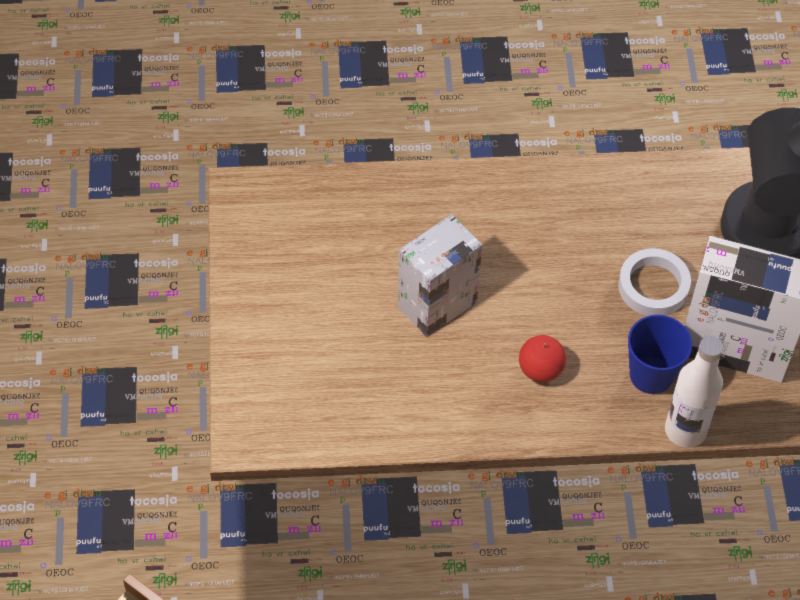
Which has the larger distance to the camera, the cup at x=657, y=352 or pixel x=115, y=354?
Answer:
pixel x=115, y=354
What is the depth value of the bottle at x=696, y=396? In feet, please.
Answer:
8.4
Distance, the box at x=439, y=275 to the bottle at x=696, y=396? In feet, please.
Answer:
1.3
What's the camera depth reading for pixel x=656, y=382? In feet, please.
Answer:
8.8
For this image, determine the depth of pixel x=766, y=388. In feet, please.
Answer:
9.0
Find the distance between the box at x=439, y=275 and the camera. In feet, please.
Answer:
8.7
